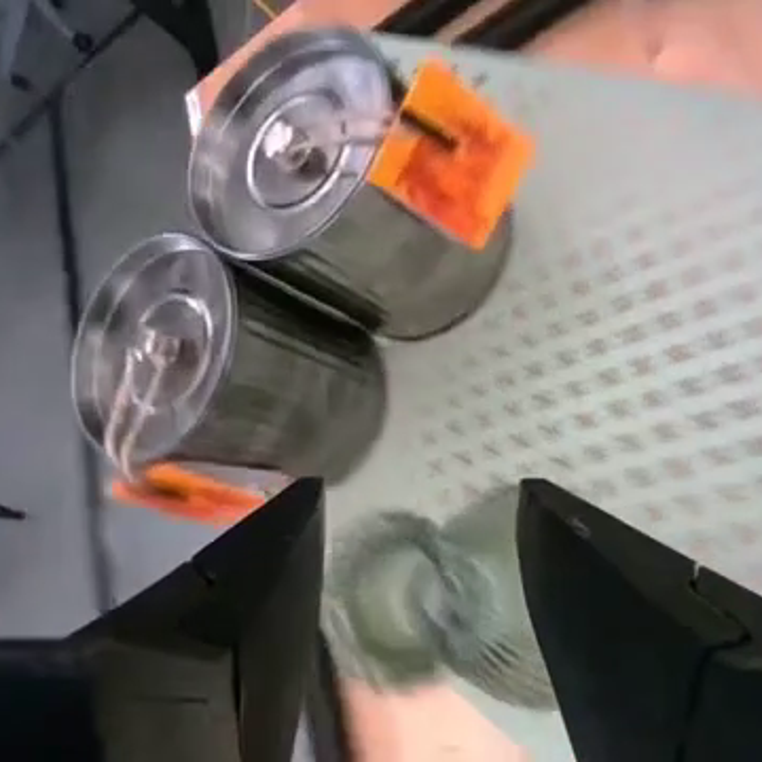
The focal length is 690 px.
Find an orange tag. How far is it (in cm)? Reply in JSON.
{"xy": [456, 180], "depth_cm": 19.7}
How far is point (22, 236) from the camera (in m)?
2.45
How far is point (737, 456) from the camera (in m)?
0.20
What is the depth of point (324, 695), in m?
0.40
